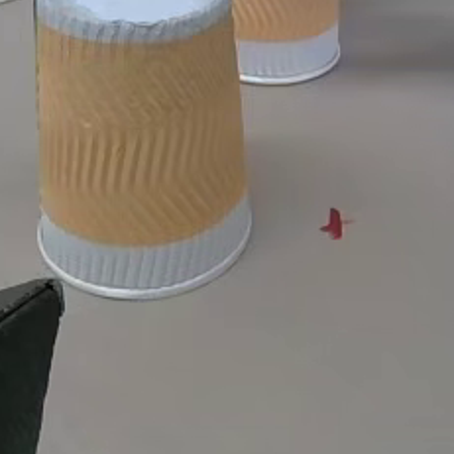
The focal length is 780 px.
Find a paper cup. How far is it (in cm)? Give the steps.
Location: (140, 103)
Endpoints: (40, 124), (240, 121)
Apparent span = √((240 - 40)² + (124 - 121)²) = 200 px
Physical span ≈ 5.8 cm
Distance = focal length · physical span / apparent span = 780 · 5.8 / 200 = 22.6 cm
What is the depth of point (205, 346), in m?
0.227
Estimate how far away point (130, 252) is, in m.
0.230
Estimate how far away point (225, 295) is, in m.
0.243
